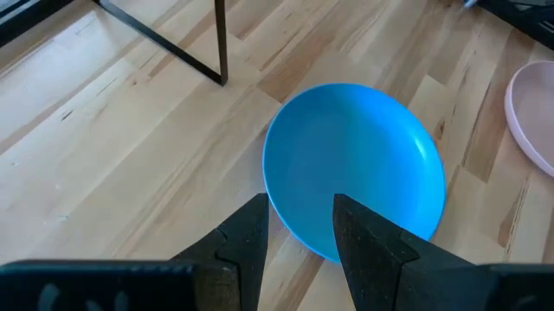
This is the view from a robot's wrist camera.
Report fingertip-to-blue plate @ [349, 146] range.
About 23.0 centimeters.
